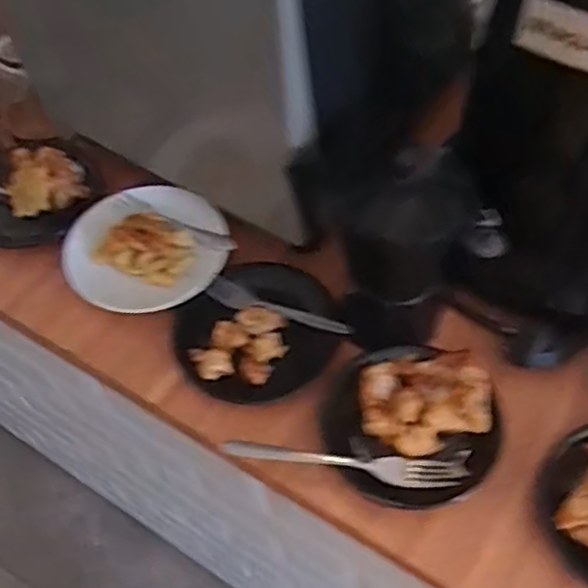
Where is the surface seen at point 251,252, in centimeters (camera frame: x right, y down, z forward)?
(-4.0, -3.7, 65.0)

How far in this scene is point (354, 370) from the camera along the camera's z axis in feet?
1.845

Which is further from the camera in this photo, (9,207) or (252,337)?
(9,207)

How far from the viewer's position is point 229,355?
1.886 feet

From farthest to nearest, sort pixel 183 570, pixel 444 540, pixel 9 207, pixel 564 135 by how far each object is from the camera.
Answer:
pixel 183 570 > pixel 9 207 > pixel 564 135 > pixel 444 540

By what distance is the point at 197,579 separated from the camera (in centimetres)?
143.3

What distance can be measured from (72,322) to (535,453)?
0.420 metres

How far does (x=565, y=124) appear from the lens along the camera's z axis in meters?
0.545

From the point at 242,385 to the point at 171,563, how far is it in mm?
1082

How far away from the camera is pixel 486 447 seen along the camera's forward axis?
1.685 feet

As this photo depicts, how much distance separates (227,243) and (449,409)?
0.264 metres

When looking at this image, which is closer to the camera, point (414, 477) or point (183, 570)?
point (414, 477)

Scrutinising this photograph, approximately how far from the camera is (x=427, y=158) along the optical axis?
0.519 m

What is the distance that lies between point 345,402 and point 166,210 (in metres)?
0.276

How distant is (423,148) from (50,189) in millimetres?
386

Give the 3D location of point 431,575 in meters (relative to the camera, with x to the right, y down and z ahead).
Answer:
(0.100, 0.205, 0.473)

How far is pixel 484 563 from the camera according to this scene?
472mm

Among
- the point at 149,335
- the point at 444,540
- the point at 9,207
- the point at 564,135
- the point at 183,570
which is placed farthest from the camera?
the point at 183,570

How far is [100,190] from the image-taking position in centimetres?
69.9

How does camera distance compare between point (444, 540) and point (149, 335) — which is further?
point (149, 335)

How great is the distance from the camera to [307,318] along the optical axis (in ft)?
1.970

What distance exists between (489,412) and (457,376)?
38mm

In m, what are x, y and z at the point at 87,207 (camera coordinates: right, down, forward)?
(-0.205, -0.083, 0.697)
